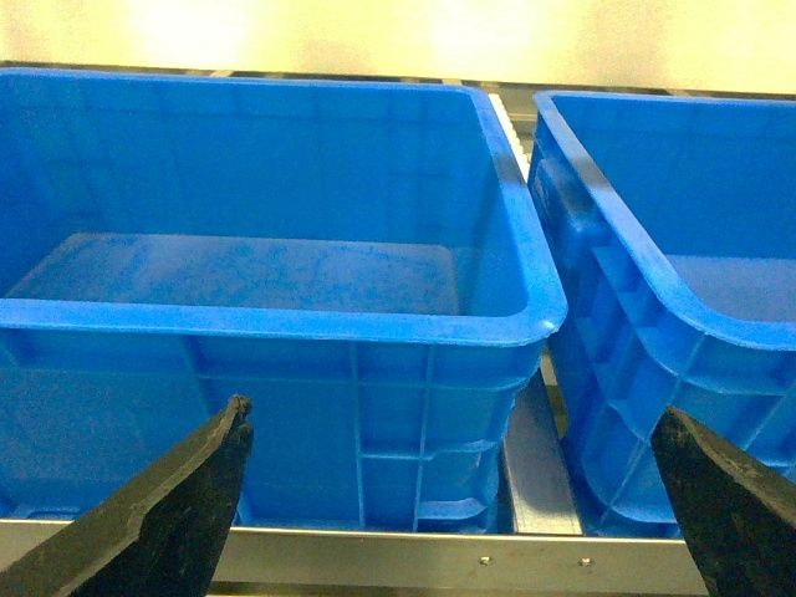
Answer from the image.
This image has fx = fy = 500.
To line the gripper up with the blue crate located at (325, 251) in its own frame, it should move 9.6 cm to the left and 13.3 cm down.
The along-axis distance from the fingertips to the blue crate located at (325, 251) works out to 38.7 cm.
